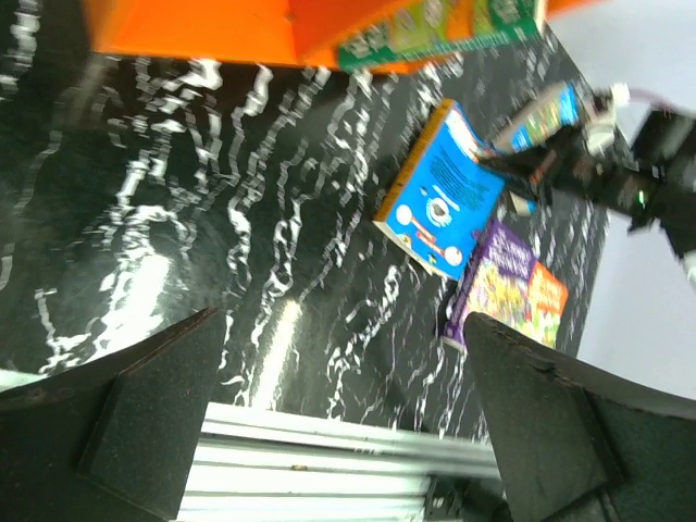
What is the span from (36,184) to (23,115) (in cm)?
5.0

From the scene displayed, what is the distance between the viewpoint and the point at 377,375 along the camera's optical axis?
54.4cm

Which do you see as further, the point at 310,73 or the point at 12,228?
the point at 310,73

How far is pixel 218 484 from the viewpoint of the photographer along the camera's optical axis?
423mm

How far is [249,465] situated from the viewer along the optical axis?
44.4 cm

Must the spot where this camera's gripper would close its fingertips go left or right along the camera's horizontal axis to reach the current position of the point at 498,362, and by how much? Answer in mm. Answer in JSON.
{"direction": "right", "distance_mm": 43}

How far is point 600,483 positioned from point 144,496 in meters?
0.09

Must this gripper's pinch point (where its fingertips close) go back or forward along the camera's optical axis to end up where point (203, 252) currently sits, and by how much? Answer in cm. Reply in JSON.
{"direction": "forward", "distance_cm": 24.7}

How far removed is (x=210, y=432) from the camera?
16.41 inches

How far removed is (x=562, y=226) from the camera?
802mm

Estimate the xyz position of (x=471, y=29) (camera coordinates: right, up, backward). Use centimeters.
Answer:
(10.6, 20.5, -36.6)

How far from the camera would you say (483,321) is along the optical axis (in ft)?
0.44

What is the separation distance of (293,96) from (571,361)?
0.41m

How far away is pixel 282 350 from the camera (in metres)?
0.46

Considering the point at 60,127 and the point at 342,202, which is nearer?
the point at 60,127

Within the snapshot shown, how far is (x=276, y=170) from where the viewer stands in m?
0.43

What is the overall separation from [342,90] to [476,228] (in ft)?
0.87

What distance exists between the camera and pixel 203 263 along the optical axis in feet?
1.30

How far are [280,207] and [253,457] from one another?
0.26 metres

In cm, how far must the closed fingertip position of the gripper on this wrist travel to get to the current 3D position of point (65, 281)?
28.8

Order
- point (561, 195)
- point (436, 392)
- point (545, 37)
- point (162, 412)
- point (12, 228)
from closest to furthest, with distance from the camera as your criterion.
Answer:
1. point (162, 412)
2. point (12, 228)
3. point (436, 392)
4. point (545, 37)
5. point (561, 195)

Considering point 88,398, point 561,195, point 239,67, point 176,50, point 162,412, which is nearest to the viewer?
point 88,398

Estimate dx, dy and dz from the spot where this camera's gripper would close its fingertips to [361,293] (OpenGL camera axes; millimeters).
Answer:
(16, -15, -367)

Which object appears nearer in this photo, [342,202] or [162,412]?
[162,412]

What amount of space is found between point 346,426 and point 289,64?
41.8cm

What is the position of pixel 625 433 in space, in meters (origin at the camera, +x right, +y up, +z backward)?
(0.042, -0.026, -0.064)

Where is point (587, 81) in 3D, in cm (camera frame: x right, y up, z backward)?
(46.3, 35.7, -81.5)
